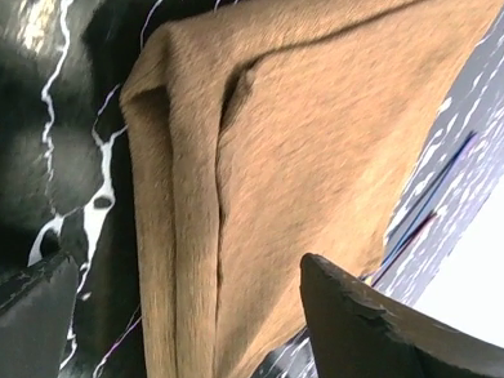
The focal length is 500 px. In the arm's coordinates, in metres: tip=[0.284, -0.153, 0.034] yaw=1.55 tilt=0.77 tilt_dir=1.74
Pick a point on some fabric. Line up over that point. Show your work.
Fabric: at (281, 110)
Where the gripper would land: (166, 247)
Gap right in the image ~ 0.050 m
Gap up in the image ~ 0.027 m
Image right, in the arm's axes = (cos(yaw), sin(yaw)) = (cos(1.55), sin(1.55)) = (0.021, 1.000)
Image up, in the arm's axes = (-sin(yaw), cos(yaw)) = (-1.000, 0.021)
Move = gap right * image right + gap up * image up = 0.050 * (0.021, 1.000) + 0.027 * (-1.000, 0.021) = (-0.026, 0.051) m
New position = tip + move = (0.284, -0.153) + (-0.026, 0.051) = (0.258, -0.102) m
Distance to move = sqrt((-0.026)**2 + 0.051**2) = 0.057 m
Already lined up (within 0.02 m)? 0.057 >= 0.02, so no
